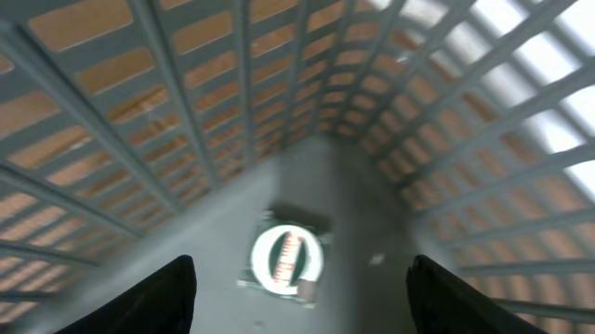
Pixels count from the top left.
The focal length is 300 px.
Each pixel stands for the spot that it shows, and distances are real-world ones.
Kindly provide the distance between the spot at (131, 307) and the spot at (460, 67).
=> 203 mm.
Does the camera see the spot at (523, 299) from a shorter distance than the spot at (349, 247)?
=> Yes.
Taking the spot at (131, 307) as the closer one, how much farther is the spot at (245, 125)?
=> 147 mm.
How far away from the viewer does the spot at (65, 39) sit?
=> 90 mm.
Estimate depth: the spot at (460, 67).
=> 185 mm.
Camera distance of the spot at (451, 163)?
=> 231 mm.
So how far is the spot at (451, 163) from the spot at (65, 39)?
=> 237 mm.
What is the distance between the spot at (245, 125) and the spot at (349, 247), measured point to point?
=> 157 mm.
